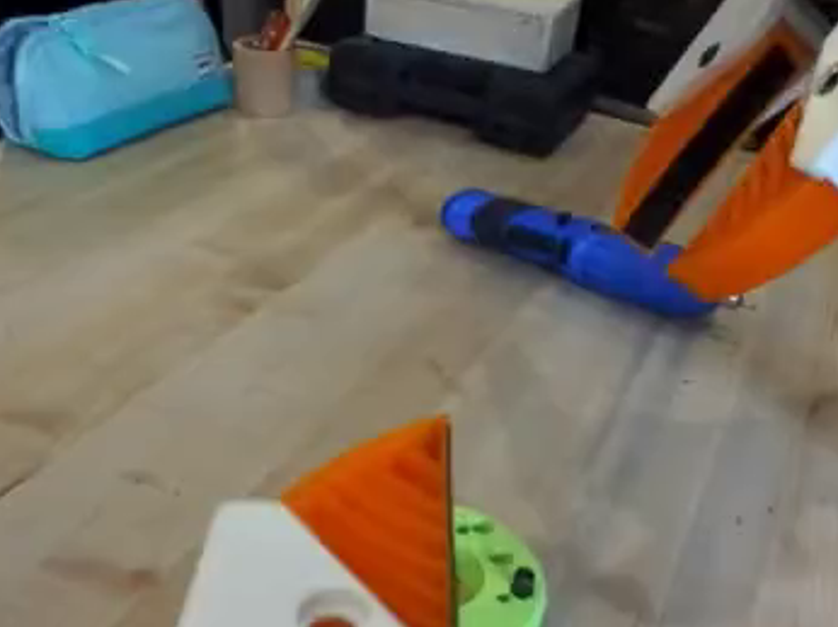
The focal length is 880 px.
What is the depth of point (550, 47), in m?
0.847
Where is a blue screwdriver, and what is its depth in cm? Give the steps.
Position in the image: (575, 250)
Edge pixels: (571, 283), (593, 219)
Size in the image = sqrt((593 - 571)**2 + (283 - 219)**2) = 68 px
Actual size ~ 4.7 cm
Depth = focal length * actual size / size in the image = 880 * 4.7 / 68 = 60.8 cm
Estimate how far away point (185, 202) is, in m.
0.682
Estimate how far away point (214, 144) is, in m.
0.787
